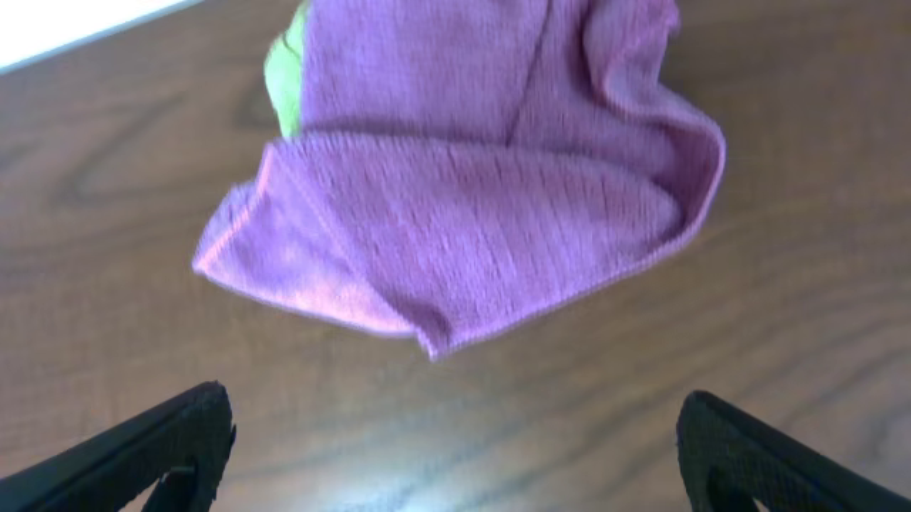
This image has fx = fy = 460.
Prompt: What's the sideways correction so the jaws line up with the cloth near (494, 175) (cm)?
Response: 1.6 centimetres right

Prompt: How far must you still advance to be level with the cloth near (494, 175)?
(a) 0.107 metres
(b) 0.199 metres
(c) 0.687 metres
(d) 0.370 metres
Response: (a)

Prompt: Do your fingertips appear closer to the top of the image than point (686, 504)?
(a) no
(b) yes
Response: (b)

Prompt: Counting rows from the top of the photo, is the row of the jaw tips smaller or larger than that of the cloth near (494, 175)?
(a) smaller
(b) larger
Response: (b)

